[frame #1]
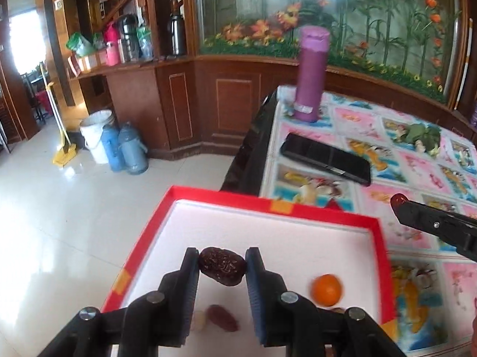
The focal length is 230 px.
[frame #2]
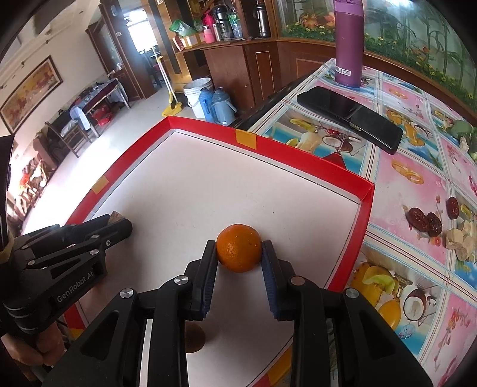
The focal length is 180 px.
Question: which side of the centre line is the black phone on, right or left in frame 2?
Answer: Right

